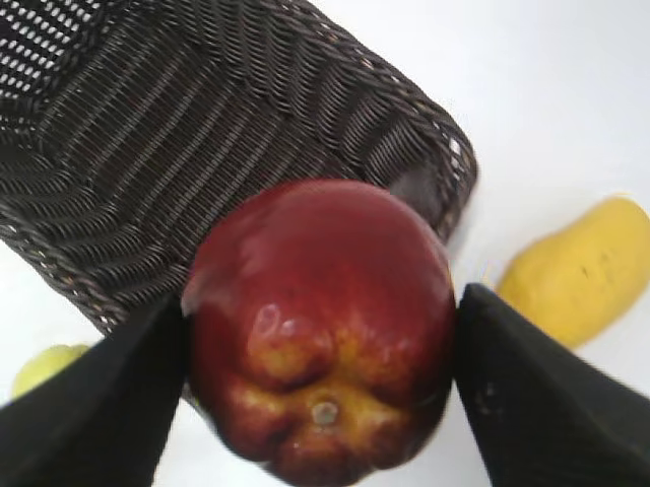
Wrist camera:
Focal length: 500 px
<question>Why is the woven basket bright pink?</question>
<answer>The woven basket isn't pink; it's a dark brown or black color.</answer>
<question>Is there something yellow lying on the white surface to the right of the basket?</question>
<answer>Yes, there is.</answer>
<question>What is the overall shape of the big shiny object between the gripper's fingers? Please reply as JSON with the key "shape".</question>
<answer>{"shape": "round"}</answer>
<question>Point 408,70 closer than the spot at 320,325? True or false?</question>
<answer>False.</answer>
